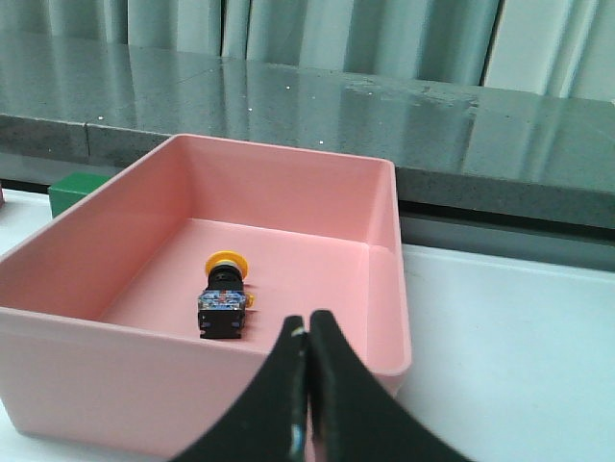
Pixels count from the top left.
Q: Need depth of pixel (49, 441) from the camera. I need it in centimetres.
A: 28.0cm
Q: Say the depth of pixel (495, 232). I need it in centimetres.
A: 52.6cm
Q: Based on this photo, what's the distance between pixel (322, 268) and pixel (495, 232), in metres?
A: 0.204m
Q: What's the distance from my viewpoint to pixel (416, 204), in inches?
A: 20.7in
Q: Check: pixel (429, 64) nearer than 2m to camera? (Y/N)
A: Y
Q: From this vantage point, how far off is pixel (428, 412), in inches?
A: 12.8in
